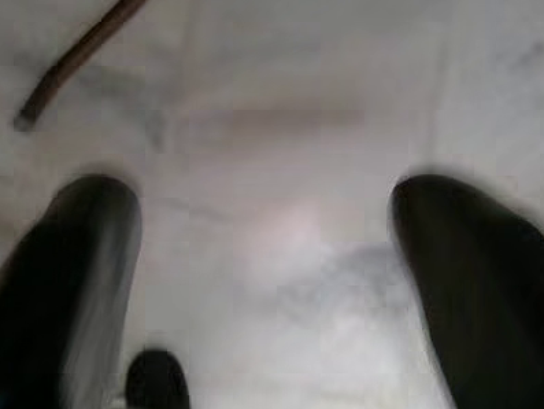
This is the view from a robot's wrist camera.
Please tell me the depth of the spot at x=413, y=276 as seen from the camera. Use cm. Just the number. 10.2
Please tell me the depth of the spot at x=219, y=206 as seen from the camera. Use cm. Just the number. 65.8
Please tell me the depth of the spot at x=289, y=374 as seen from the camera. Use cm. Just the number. 64.7
